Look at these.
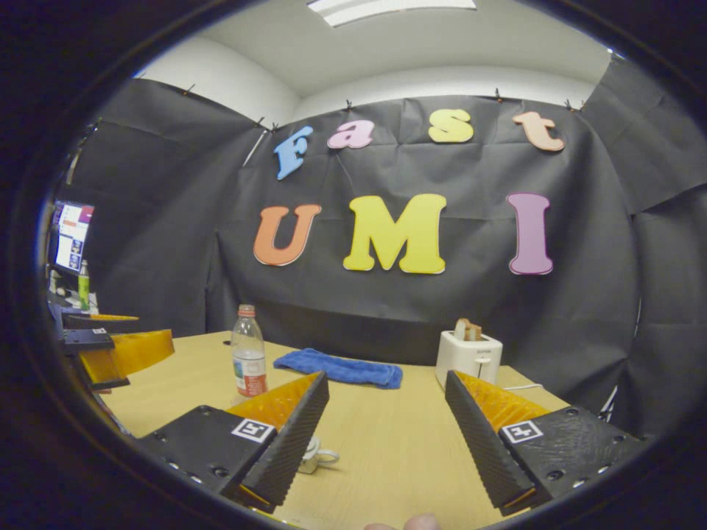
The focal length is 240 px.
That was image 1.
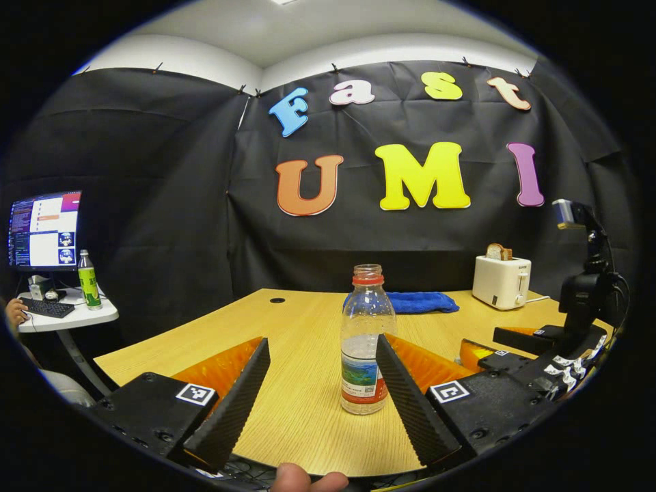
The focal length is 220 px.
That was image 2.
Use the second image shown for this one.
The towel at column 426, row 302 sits 53.7 centimetres from the camera.
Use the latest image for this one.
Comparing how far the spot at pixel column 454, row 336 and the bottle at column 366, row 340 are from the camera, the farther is the spot at pixel column 454, row 336.
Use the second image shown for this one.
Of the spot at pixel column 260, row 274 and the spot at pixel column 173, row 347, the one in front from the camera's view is the spot at pixel column 173, row 347.
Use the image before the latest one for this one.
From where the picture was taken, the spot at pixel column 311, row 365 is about 57.9 centimetres away.
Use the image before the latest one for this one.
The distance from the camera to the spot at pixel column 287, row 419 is 8.3 centimetres.
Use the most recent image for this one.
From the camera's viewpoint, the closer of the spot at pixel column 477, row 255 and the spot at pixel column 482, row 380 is the spot at pixel column 482, row 380.
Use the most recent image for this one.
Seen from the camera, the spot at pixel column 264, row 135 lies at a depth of 88.0 centimetres.
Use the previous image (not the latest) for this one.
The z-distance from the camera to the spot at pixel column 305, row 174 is 97.3 centimetres.
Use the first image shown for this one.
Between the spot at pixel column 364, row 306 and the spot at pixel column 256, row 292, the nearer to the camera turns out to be the spot at pixel column 364, row 306.
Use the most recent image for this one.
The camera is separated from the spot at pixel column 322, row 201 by 79.1 centimetres.
